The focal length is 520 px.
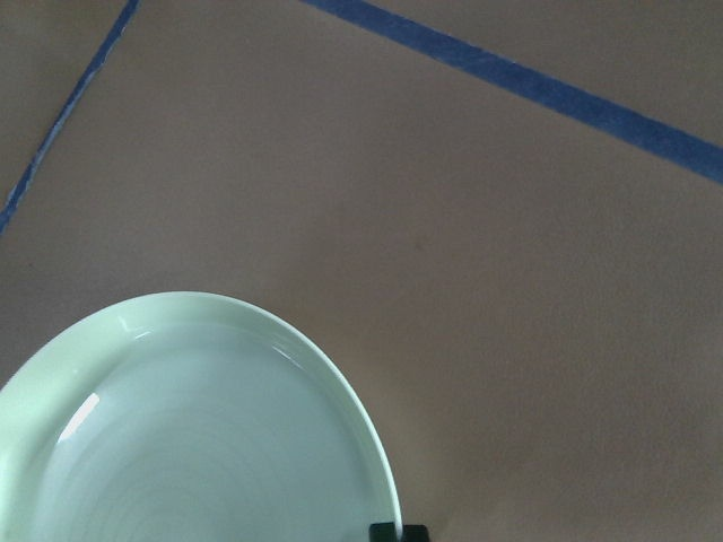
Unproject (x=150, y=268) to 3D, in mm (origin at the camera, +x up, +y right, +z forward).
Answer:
(2, -95, 237)

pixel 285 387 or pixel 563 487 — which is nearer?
pixel 563 487

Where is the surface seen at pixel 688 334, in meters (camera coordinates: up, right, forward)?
(-0.018, 0.098, 0.157)

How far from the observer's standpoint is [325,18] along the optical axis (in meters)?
0.222

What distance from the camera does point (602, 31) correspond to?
0.588 feet

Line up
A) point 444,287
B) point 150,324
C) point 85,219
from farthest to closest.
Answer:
point 85,219 > point 150,324 > point 444,287

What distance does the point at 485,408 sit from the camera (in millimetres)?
174

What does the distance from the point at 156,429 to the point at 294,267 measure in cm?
8.4

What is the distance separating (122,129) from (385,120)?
0.137m

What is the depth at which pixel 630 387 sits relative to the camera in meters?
0.160

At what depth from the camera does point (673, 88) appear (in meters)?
0.169

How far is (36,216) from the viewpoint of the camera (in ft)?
0.880

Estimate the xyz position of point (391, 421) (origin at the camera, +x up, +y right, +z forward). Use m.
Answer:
(-0.053, 0.011, 0.185)

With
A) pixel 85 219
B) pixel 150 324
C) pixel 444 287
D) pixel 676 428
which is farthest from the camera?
pixel 85 219

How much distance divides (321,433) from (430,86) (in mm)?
135

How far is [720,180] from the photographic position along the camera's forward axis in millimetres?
159

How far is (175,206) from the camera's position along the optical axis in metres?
0.236

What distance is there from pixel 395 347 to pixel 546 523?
73 mm

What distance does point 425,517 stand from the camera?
0.577 feet

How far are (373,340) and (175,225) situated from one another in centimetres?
10.7

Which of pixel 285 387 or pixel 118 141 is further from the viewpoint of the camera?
pixel 118 141

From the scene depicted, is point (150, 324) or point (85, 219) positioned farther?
point (85, 219)

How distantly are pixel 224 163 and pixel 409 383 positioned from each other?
0.125 metres
